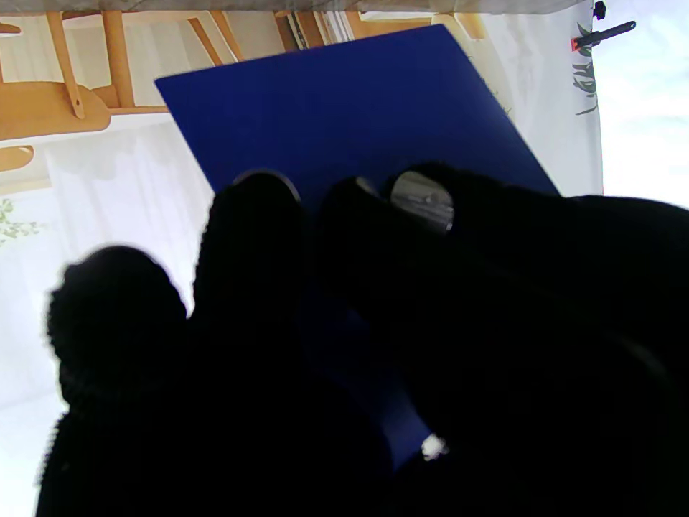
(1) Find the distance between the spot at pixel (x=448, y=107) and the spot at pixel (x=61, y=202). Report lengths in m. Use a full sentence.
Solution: A string stretched from the spot at pixel (x=448, y=107) to the spot at pixel (x=61, y=202) would measure 0.340 metres.
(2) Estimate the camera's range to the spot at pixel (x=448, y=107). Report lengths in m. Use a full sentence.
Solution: The camera is separated from the spot at pixel (x=448, y=107) by 0.175 metres.
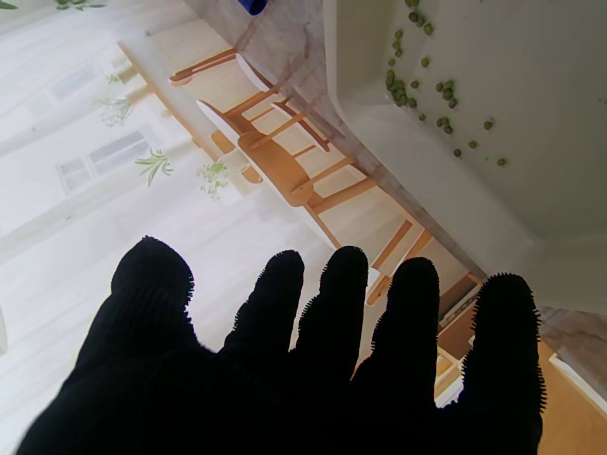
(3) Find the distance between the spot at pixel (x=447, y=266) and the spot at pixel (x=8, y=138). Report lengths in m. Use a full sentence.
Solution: A string stretched from the spot at pixel (x=447, y=266) to the spot at pixel (x=8, y=138) would measure 0.800 metres.
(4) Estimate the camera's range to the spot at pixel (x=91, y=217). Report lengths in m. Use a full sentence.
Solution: The camera is separated from the spot at pixel (x=91, y=217) by 0.528 metres.
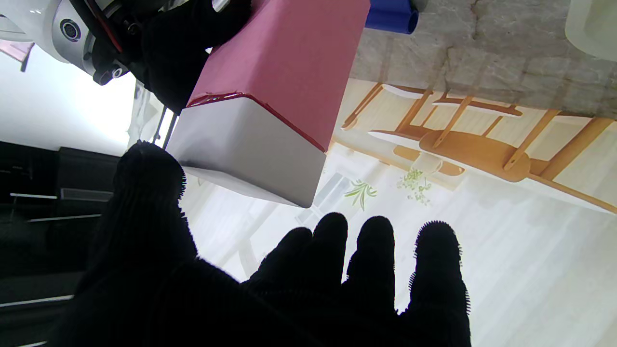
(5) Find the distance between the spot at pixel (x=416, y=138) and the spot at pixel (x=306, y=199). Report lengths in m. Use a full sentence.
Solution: A string stretched from the spot at pixel (x=416, y=138) to the spot at pixel (x=306, y=199) would measure 0.456 metres.
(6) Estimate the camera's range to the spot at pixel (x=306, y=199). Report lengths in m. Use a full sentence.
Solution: The camera is separated from the spot at pixel (x=306, y=199) by 0.124 metres.
